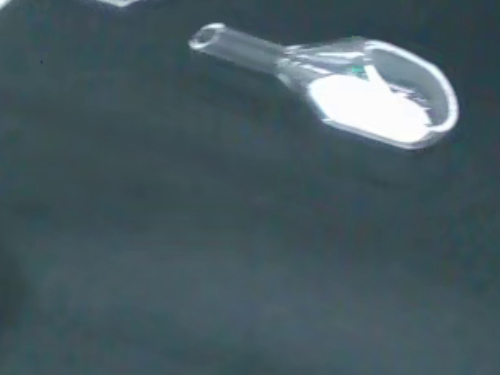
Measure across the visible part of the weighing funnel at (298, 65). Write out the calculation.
Real span ≈ 11.1 cm
Opposite edges: (195, 32), (458, 116)
Apparent span = √((458 - 195)² + (116 - 32)²) = 276 px
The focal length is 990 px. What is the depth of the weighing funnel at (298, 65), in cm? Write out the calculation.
Depth = focal length × real span / apparent span = 990 × 11.1 / 276 = 39.8 cm
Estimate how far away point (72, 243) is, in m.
0.34
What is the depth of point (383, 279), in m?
0.36
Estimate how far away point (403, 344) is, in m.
0.35
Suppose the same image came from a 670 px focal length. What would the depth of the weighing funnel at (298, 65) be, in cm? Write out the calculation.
Depth = focal length × real span / apparent span = 670 × 11.1 / 276 = 26.9 cm
